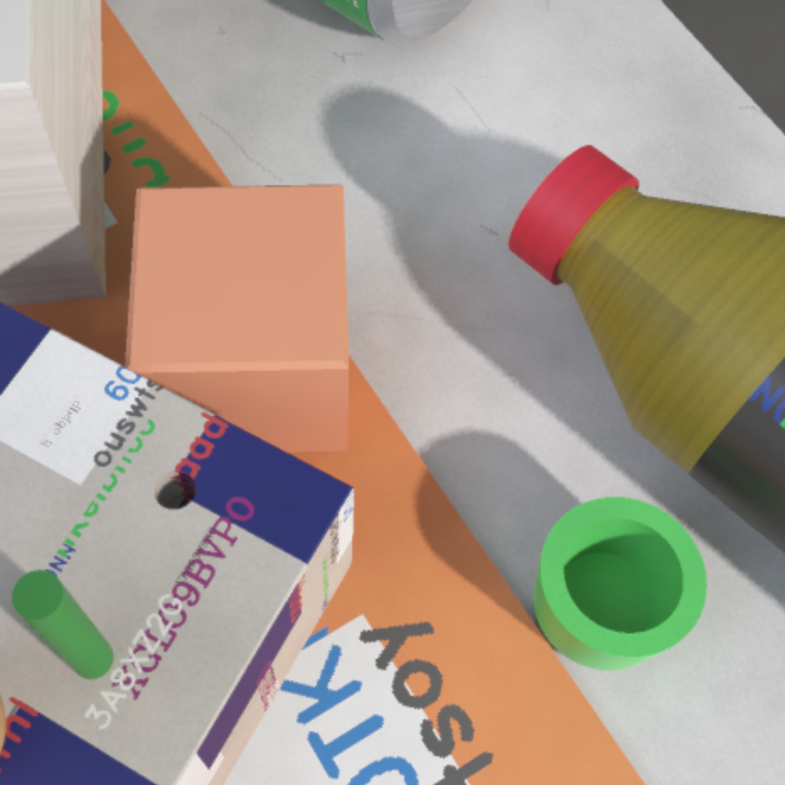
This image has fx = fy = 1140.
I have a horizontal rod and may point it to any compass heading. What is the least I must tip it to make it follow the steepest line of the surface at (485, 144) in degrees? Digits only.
0
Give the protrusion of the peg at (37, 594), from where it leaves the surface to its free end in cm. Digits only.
4
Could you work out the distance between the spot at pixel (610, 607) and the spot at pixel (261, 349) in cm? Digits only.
10
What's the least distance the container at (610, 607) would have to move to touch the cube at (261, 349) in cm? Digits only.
5
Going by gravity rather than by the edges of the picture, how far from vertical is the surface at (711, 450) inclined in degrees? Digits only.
12
